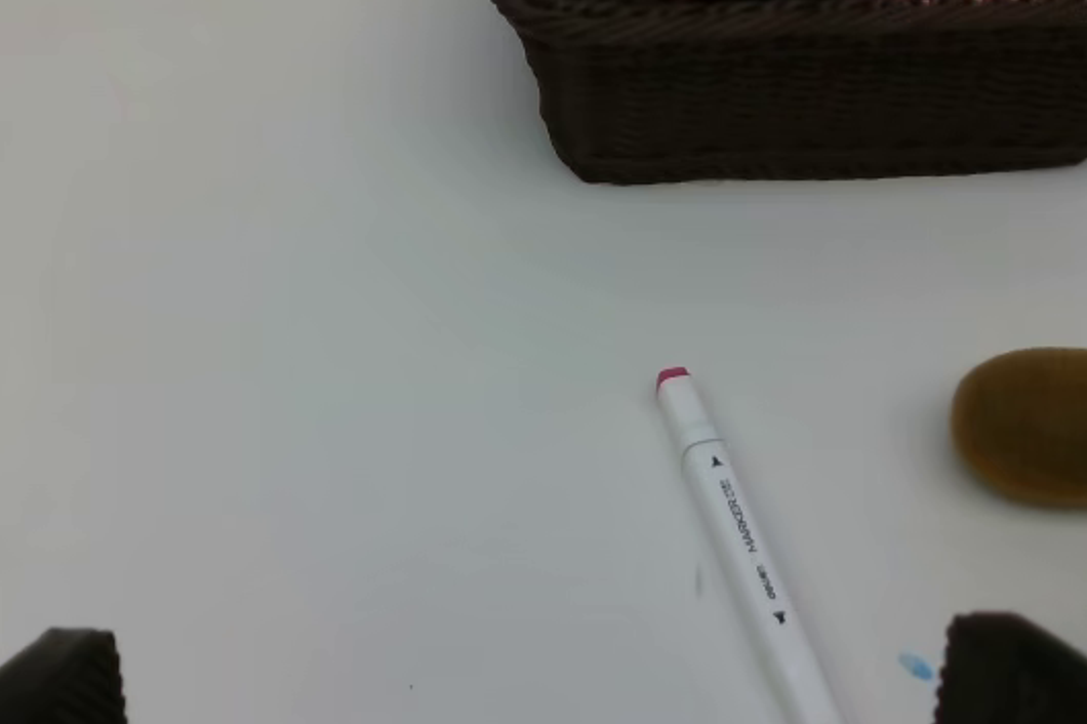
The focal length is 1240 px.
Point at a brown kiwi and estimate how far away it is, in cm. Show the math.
Location: (1047, 417)
Opposite edges: (1045, 349), (1045, 505)
Span in the image = 505 − 349 = 156 px
True span ≈ 5.5 cm
Depth = focal length × true span ÷ span in the image = 1240 × 5.5 ÷ 156 = 43.7 cm
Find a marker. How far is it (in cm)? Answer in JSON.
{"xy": [759, 591], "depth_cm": 41.3}
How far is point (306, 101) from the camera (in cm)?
58.8
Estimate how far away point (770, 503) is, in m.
0.44
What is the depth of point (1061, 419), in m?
0.44
